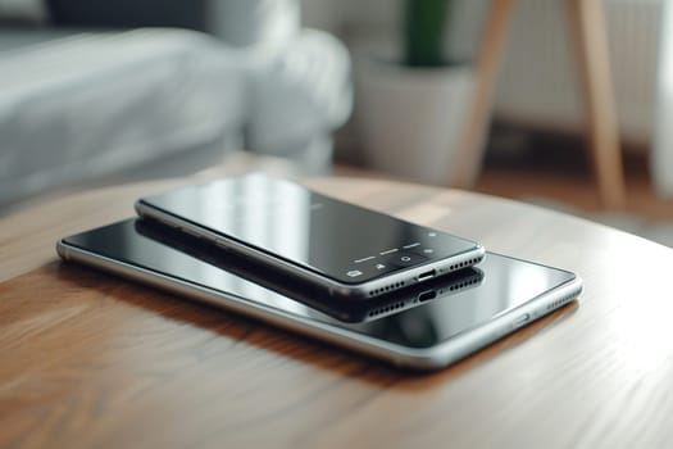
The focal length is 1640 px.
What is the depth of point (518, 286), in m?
0.535
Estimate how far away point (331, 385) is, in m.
0.482
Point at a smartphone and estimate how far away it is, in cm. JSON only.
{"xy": [372, 339], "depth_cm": 49.5}
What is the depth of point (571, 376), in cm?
48.9
